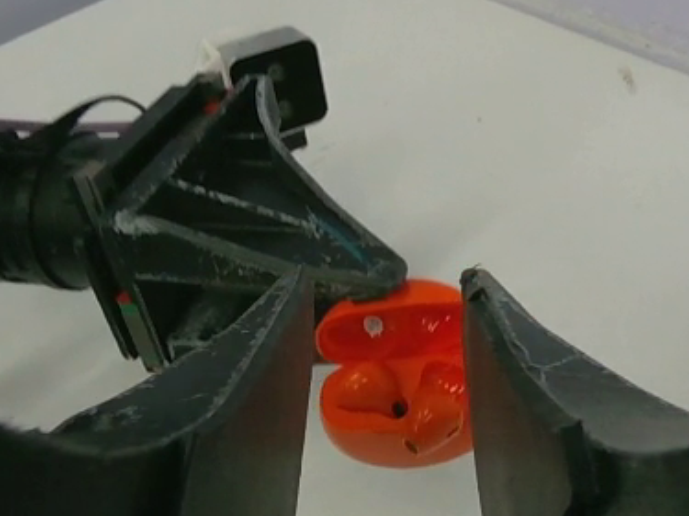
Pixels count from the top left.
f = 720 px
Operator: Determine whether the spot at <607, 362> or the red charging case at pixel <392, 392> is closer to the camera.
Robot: the red charging case at pixel <392, 392>
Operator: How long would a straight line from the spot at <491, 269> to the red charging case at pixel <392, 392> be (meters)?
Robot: 0.237 m
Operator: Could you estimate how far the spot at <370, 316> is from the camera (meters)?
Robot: 0.192 m
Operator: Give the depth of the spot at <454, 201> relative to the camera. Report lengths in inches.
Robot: 17.9 in
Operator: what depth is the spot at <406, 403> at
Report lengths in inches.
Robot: 7.5 in
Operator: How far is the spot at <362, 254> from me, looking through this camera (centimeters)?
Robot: 20.4 cm
